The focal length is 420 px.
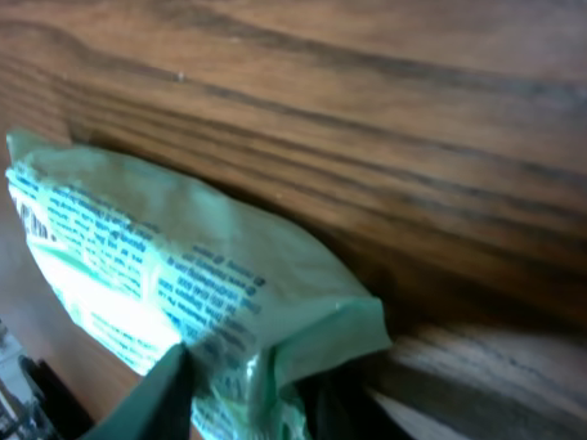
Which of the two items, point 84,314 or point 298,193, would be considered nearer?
point 298,193

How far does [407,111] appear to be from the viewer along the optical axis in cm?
6.3

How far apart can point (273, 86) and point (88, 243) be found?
6.6cm

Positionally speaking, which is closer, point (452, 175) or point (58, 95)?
point (452, 175)

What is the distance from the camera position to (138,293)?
3.80 inches

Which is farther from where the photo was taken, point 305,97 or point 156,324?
point 156,324

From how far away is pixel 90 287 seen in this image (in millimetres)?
113

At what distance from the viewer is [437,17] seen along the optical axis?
0.055m

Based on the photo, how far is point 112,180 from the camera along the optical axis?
0.106 metres

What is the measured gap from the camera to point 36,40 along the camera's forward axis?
0.123 m

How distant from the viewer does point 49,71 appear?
0.126 m

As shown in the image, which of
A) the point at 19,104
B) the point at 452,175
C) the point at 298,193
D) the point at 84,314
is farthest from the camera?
the point at 19,104

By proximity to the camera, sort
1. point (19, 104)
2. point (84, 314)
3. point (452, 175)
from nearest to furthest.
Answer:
point (452, 175) → point (84, 314) → point (19, 104)

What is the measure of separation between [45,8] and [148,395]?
0.111 meters

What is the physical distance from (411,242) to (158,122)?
67mm

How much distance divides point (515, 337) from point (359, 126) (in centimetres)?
4.1

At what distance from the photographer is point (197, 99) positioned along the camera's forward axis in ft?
0.292

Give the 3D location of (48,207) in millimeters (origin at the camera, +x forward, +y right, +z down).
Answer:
(114, -71, -4)

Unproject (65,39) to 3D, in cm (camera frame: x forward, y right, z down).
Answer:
(11.3, -6.6, -5.2)

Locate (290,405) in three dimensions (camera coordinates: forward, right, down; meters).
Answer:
(0.080, -0.001, 0.035)

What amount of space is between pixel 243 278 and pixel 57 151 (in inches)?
3.29

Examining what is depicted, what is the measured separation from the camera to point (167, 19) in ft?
0.276
